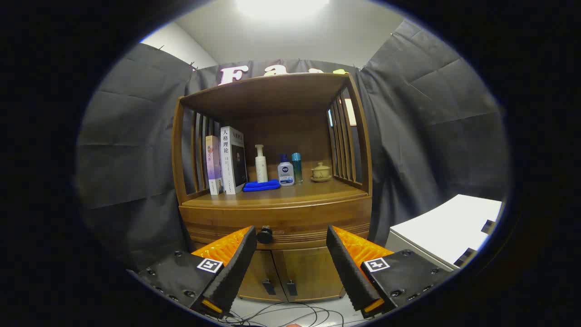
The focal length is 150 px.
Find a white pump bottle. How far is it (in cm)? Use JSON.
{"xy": [261, 159], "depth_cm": 58.2}
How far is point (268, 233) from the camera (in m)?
0.306
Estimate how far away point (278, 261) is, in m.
0.334
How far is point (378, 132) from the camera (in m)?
1.059
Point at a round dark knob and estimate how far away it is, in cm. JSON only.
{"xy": [265, 234], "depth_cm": 30.5}
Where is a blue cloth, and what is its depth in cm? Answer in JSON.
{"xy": [253, 186], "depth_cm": 51.4}
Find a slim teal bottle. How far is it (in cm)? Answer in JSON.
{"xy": [295, 157], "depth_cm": 59.0}
